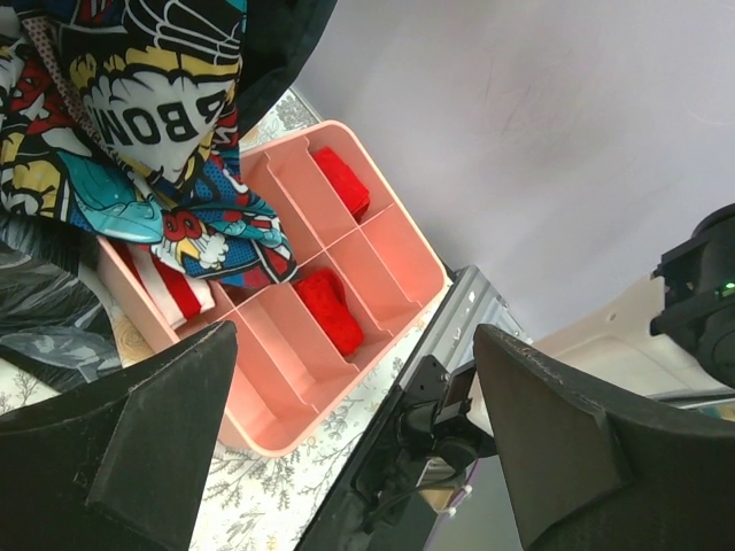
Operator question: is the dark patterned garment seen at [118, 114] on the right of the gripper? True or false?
False
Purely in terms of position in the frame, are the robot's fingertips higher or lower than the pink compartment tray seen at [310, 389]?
Higher
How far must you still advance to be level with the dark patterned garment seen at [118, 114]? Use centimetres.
18.0
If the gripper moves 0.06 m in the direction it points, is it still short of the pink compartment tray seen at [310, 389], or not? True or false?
True
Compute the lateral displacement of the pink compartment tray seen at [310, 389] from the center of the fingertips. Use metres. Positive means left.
+0.047
